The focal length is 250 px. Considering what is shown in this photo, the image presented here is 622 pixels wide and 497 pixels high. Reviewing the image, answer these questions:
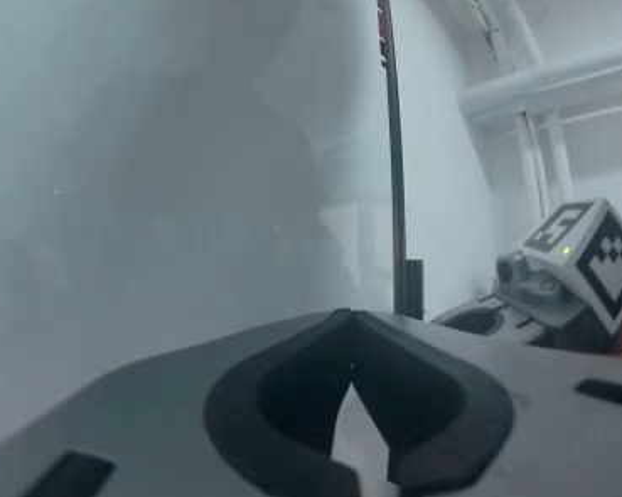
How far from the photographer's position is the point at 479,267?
4.295 feet

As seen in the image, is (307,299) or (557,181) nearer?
(307,299)

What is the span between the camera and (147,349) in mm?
134

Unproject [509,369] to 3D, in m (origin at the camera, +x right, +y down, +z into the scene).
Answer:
(0.047, 0.033, 0.052)

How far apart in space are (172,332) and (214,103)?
0.141 meters

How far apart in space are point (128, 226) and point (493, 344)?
6.54 inches

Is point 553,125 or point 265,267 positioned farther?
point 553,125

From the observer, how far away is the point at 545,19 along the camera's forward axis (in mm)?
840

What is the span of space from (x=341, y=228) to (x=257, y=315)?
97mm

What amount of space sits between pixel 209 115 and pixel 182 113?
0.017m

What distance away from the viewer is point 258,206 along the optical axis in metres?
0.170

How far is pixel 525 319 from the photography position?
0.439ft

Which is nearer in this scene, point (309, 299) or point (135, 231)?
point (135, 231)

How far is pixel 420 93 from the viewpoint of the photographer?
91.6cm

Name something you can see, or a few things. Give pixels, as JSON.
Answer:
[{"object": "whiteboard", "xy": [115, 91]}]

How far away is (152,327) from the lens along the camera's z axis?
13.5 cm

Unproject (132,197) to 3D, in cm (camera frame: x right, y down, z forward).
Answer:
(-9.7, -2.3, 12.4)

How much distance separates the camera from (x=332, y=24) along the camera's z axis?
0.199m
